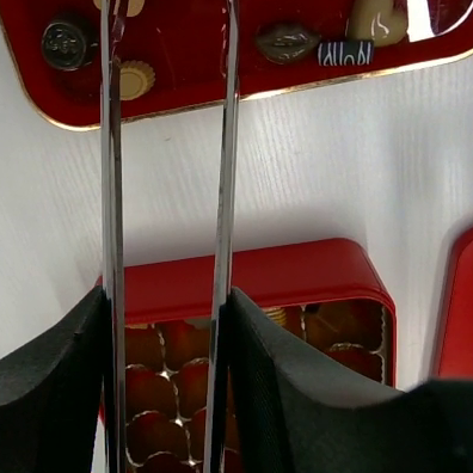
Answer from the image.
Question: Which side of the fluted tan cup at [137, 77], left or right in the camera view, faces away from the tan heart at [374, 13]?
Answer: left

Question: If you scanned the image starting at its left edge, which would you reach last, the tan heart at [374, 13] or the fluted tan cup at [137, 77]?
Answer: the tan heart

